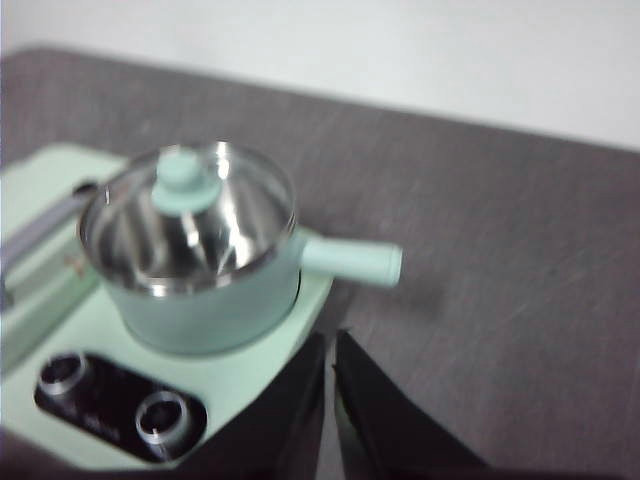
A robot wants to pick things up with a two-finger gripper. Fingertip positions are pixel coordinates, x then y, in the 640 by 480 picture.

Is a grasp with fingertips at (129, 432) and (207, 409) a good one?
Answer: Yes

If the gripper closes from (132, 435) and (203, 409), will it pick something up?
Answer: Yes

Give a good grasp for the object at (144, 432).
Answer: [[127, 438], [209, 412]]

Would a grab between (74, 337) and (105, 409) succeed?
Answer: No

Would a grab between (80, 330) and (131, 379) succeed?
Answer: No

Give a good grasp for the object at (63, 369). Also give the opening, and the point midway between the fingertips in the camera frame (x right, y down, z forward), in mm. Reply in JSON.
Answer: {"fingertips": [[65, 340], [74, 430]], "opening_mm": 78, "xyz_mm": [-187, 104, 328]}

